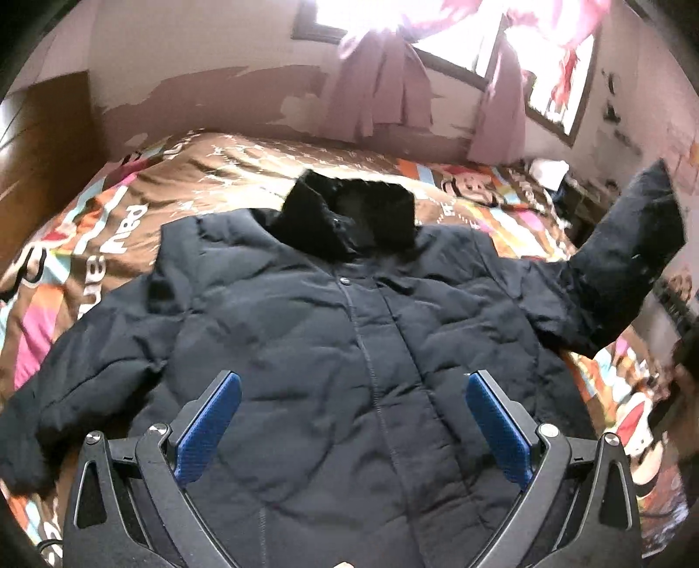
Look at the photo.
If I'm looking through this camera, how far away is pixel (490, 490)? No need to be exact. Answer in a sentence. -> It's 170 millimeters away.
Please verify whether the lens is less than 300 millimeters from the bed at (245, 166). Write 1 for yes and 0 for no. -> 0
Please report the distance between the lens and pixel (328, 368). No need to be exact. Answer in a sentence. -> It's 247 millimeters away.
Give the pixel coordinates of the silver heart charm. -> I can't answer that: there isn't a silver heart charm in the photo.
